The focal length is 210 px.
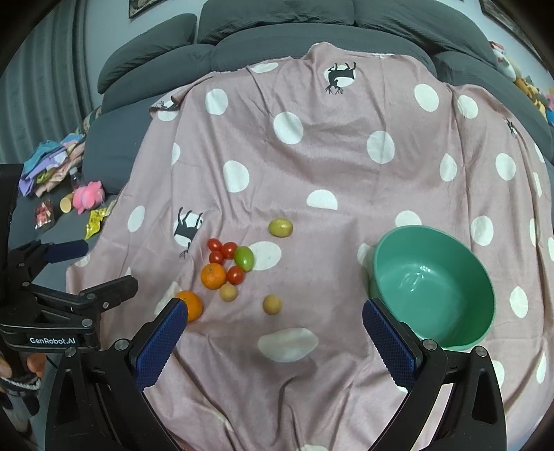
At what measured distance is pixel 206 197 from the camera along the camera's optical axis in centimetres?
42.9

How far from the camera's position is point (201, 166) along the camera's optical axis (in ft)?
1.44

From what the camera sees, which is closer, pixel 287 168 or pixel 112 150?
pixel 287 168

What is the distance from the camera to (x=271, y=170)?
0.46 m

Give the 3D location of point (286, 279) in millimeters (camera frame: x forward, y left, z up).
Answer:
(333, -16, -66)

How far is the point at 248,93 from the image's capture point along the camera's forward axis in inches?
15.67

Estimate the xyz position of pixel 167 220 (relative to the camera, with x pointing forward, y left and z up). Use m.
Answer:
(0.420, 0.236, 0.037)

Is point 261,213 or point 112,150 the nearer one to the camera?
point 261,213

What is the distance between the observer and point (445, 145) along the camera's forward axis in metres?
0.35

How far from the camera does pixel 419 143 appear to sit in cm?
36.0

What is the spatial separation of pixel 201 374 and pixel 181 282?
0.15 m

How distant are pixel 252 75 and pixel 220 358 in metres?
0.55

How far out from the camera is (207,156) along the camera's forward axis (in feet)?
1.45

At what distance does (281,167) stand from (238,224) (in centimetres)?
15.8

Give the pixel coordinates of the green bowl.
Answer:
[485, 278]

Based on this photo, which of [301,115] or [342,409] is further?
[301,115]

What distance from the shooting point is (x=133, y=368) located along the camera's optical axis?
0.172ft

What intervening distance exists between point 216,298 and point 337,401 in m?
0.23
